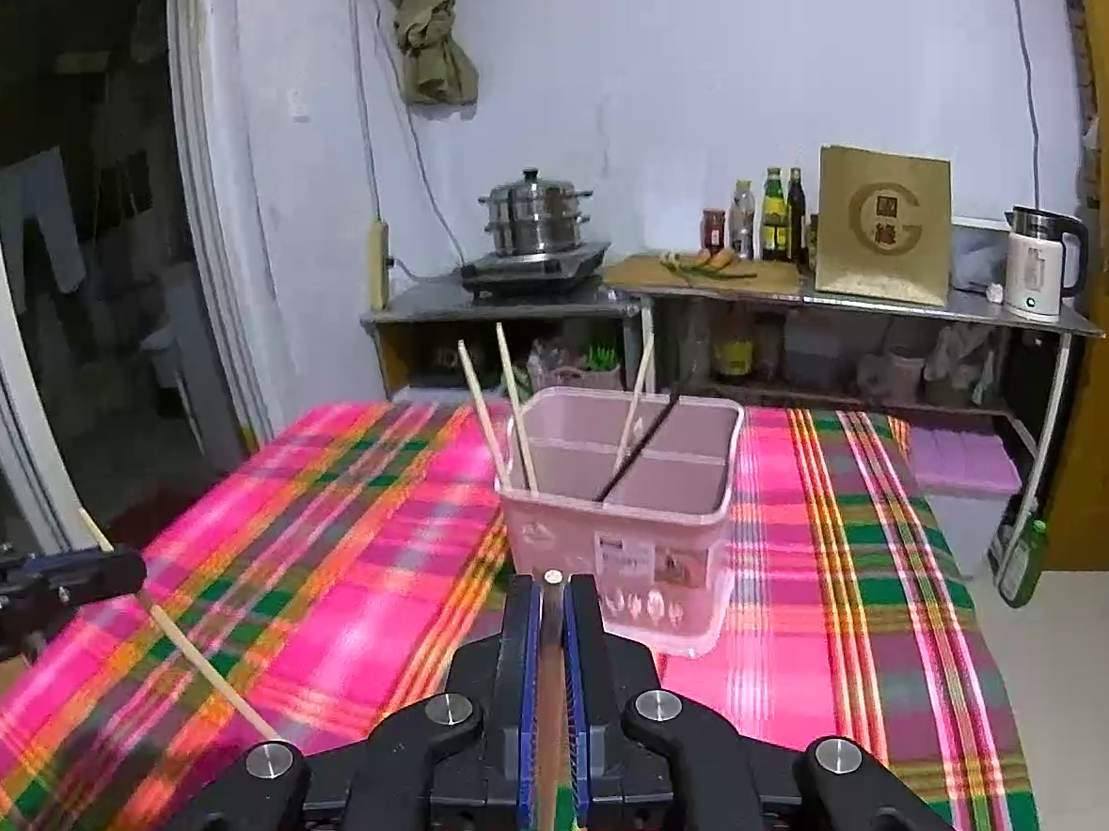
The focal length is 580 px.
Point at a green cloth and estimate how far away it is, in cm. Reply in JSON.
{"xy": [435, 70], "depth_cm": 143.4}
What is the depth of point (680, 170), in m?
1.457
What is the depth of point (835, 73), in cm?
116.1
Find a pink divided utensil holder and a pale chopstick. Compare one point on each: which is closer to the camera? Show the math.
Pink divided utensil holder: at (655, 545), depth ≈ 33.2 cm
Pale chopstick: at (530, 447), depth ≈ 39.2 cm
Depths: 33.2 < 39.2
Closer to the camera: pink divided utensil holder
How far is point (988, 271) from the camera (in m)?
1.058
